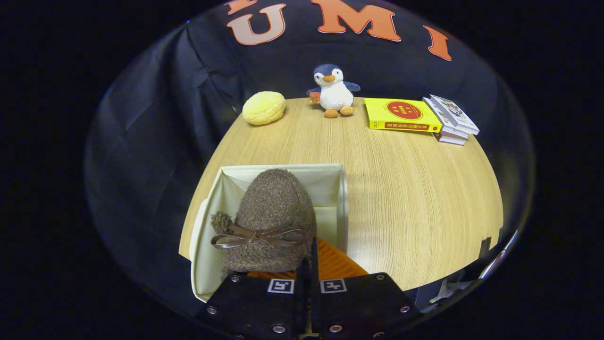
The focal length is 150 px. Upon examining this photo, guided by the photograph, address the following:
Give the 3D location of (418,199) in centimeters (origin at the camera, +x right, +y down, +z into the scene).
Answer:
(26.9, 6.3, 30.0)

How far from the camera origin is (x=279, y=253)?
9.7 cm

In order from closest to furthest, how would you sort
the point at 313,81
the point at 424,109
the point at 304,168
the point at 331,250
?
the point at 331,250
the point at 304,168
the point at 424,109
the point at 313,81

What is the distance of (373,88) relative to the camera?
0.556 m

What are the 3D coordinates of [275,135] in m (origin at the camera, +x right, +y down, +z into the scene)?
(-0.105, -0.155, 0.494)

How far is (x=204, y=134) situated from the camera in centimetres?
73.3

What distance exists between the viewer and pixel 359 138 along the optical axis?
0.435 meters

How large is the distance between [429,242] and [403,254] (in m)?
0.077

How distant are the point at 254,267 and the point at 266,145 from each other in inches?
17.43

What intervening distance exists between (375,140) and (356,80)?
0.390 meters

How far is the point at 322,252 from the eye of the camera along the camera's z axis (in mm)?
113

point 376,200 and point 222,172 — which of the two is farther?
point 376,200

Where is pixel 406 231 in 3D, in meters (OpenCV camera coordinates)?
(0.213, 0.136, 0.265)

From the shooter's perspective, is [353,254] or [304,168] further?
[353,254]

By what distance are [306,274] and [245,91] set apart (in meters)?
1.014

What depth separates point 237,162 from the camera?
454 millimetres

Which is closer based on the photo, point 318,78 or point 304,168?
point 304,168

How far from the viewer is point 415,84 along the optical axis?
44.3 centimetres

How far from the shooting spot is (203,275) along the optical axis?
14.0 cm

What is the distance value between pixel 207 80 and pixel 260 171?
0.891m

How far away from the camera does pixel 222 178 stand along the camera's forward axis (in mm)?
220

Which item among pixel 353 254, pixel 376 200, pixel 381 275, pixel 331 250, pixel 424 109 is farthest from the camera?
pixel 424 109

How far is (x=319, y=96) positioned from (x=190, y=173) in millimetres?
812
